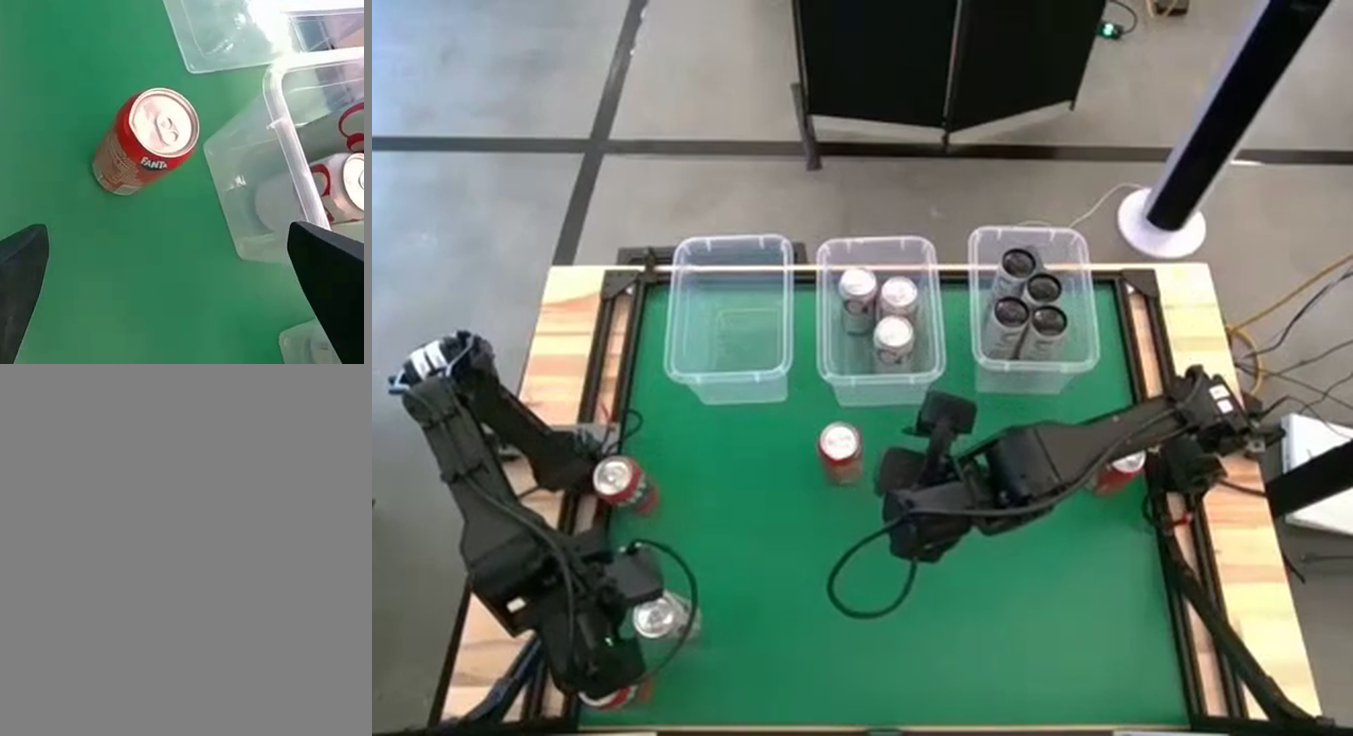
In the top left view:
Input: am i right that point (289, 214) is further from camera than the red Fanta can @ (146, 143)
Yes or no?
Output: Yes.
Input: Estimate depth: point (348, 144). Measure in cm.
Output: From where the picture was taken, point (348, 144) is about 40.4 cm away.
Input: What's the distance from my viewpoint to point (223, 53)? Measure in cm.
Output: The estimated depth of point (223, 53) from the camera is 45.7 cm.
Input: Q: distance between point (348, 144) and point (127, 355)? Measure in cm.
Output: The estimated distance from point (127, 355) to point (348, 144) is 32.6 cm.
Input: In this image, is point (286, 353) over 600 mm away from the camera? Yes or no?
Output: No.
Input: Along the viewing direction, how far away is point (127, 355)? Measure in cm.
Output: The z-distance from the camera to point (127, 355) is 32.3 cm.
